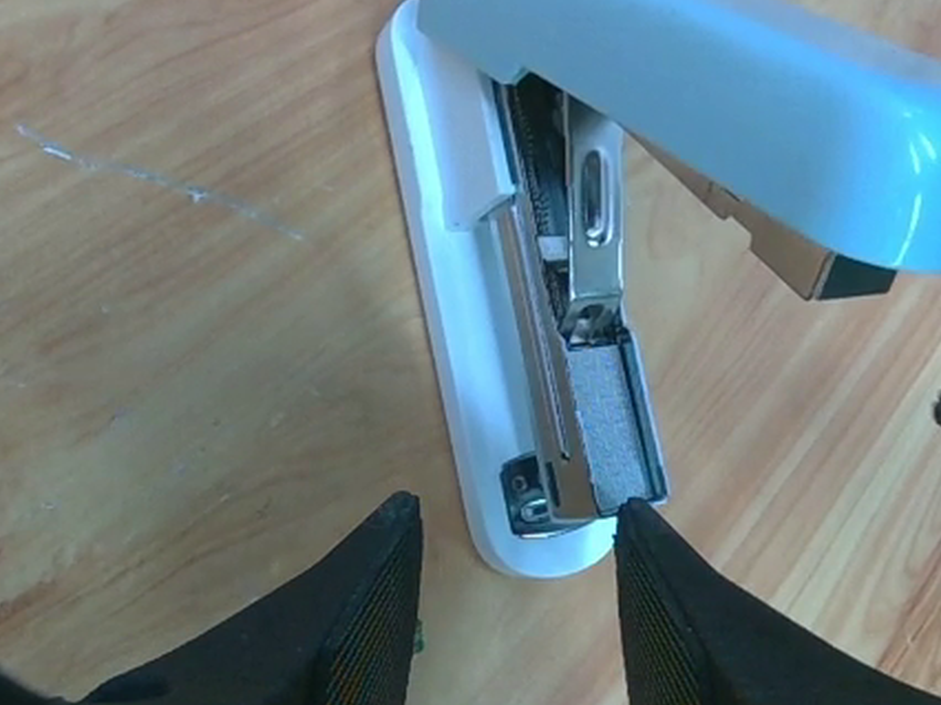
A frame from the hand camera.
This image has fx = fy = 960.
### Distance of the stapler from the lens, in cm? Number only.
12.6

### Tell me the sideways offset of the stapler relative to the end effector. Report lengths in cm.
right 0.6

